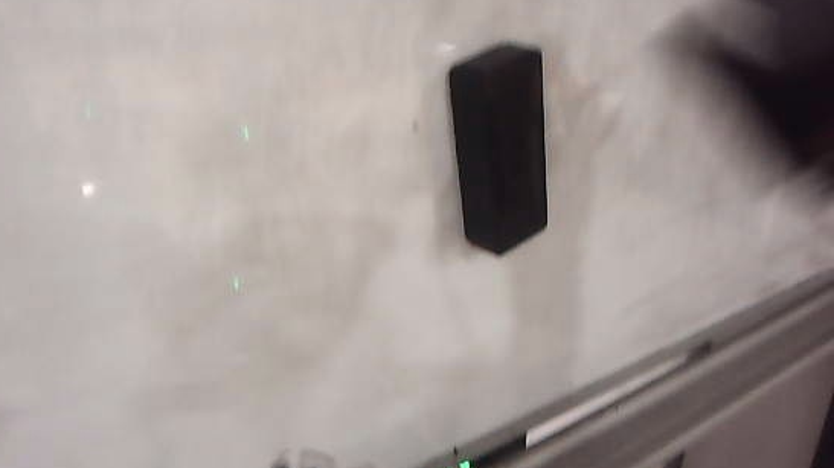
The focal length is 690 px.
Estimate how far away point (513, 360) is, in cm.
54.6
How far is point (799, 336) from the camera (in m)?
0.785
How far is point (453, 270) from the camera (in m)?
0.465
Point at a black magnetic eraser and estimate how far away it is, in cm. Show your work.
Pixel: (499, 148)
Opposite edges: (492, 45), (500, 255)
Apparent size = √((500 − 492)² + (255 − 45)²) = 210 px
Actual size ≈ 13.4 cm
Distance from the camera = focal length × actual size / apparent size = 690 × 13.4 / 210 = 44.0 cm
